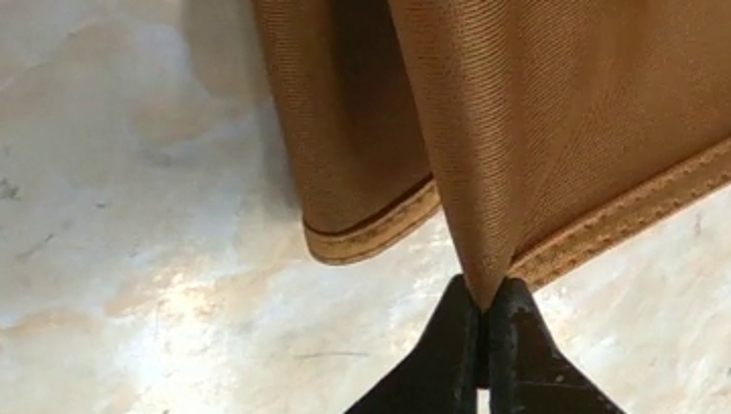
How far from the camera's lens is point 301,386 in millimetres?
196

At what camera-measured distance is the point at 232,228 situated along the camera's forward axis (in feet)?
0.530

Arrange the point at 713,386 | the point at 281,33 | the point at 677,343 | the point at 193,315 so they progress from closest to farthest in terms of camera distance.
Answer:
the point at 281,33, the point at 193,315, the point at 677,343, the point at 713,386

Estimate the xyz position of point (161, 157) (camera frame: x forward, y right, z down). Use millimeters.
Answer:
(145, -32, -8)

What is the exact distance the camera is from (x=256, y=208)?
0.162 metres

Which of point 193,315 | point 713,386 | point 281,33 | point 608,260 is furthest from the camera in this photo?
point 713,386

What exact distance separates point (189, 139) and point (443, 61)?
0.045m

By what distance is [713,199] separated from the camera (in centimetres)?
26.0

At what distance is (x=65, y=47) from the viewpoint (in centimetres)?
12.8

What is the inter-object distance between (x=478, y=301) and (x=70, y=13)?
0.229 ft

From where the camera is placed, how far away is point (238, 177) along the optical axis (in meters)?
0.156

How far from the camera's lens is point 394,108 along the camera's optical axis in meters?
0.153

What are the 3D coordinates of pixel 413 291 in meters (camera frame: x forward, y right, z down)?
(0.199, 0.011, 0.019)

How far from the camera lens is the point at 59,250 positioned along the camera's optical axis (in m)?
0.145

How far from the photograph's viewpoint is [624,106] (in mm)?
165

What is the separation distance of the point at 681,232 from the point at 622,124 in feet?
0.349

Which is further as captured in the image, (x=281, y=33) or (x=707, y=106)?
(x=707, y=106)

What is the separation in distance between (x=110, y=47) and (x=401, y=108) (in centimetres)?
4.8

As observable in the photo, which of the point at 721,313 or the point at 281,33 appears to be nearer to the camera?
the point at 281,33

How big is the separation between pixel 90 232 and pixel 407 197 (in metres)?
0.054

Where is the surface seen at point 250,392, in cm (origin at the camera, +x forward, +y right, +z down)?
(18.8, -2.3, 3.9)

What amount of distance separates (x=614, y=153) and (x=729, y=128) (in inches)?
1.28

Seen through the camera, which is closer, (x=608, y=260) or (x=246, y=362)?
(x=246, y=362)
